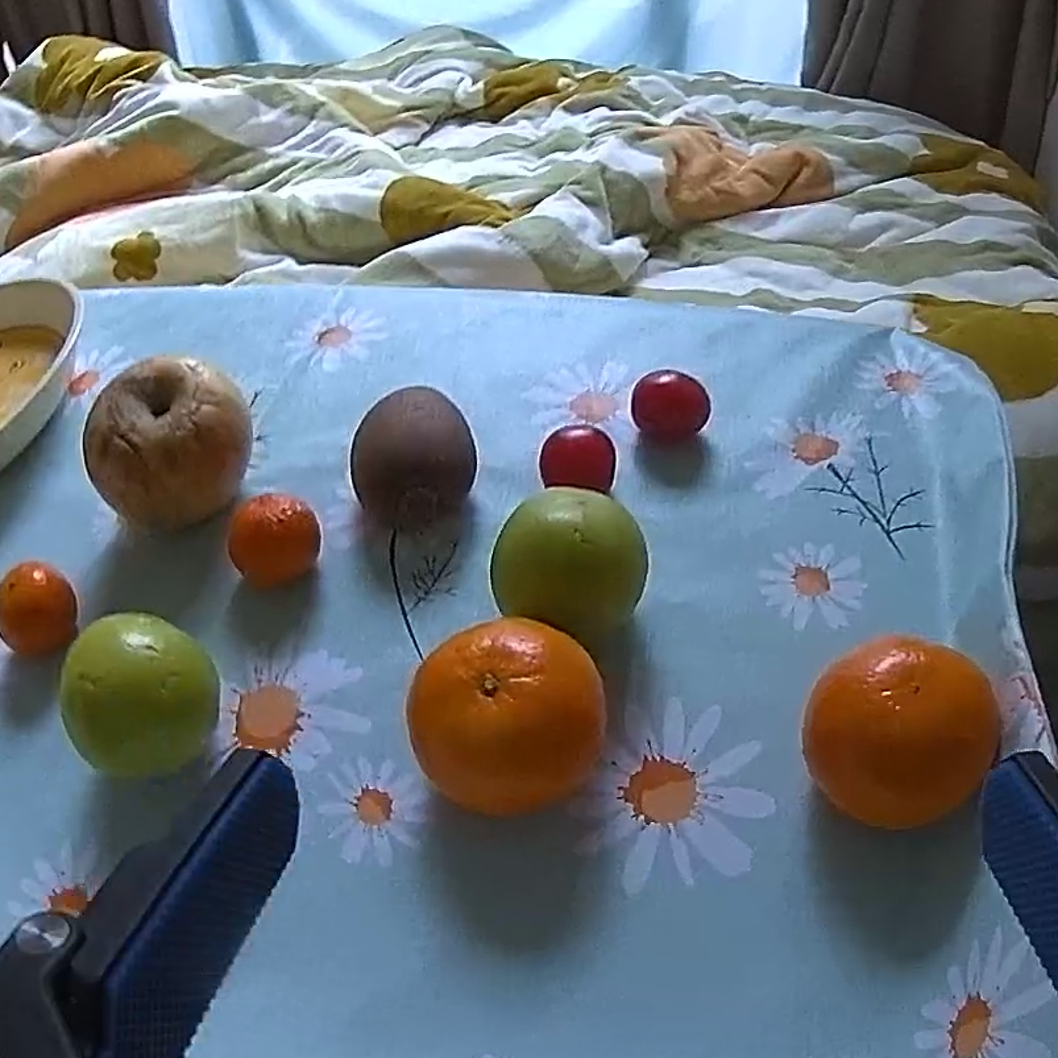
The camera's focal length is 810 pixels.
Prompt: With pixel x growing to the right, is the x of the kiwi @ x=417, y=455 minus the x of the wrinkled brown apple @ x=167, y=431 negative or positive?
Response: Positive

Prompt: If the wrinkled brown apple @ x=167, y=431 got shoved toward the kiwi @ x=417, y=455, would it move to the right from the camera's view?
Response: Yes

